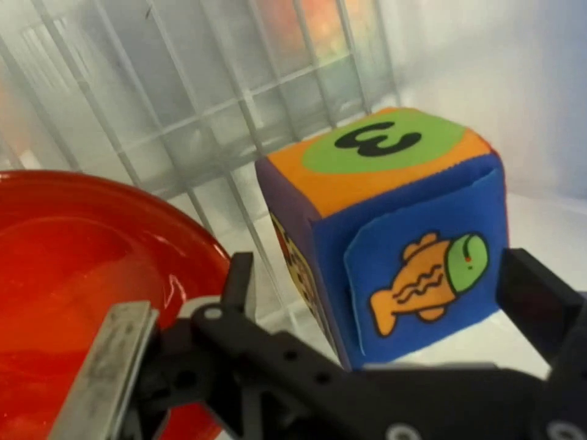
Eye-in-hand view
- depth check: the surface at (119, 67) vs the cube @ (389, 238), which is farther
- the surface at (119, 67)
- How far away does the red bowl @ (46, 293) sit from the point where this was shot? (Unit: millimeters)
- 215 mm
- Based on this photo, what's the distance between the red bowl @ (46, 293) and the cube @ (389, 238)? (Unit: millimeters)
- 167 mm
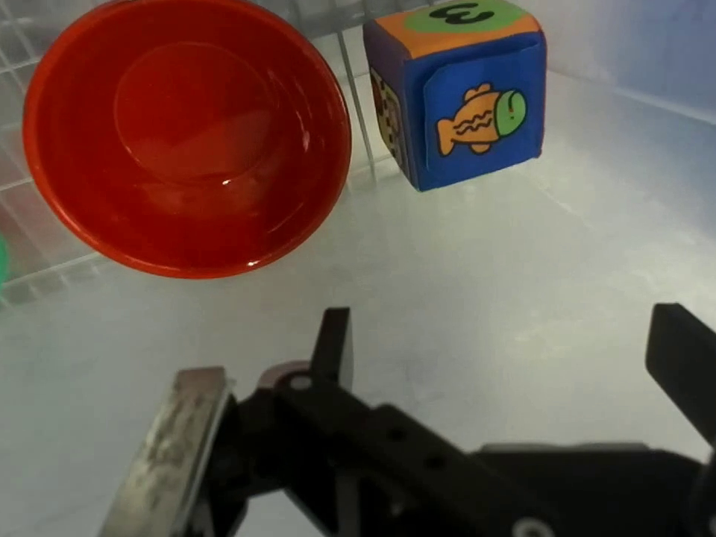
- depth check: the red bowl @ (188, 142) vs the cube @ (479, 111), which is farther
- the red bowl
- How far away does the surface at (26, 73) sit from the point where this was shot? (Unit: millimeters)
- 305 mm
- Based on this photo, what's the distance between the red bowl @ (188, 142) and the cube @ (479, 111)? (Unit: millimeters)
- 177 mm
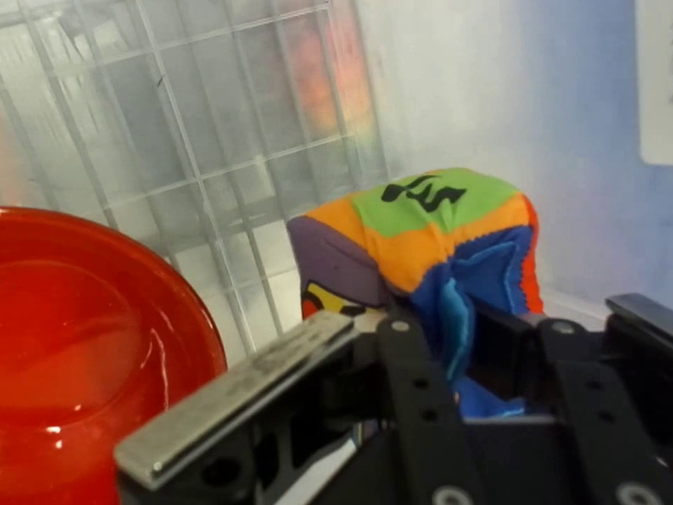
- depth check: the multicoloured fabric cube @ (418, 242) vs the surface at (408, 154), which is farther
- the surface at (408, 154)
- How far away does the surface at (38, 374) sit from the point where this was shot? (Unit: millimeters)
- 245 mm
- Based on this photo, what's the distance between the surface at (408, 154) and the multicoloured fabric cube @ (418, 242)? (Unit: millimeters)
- 133 mm
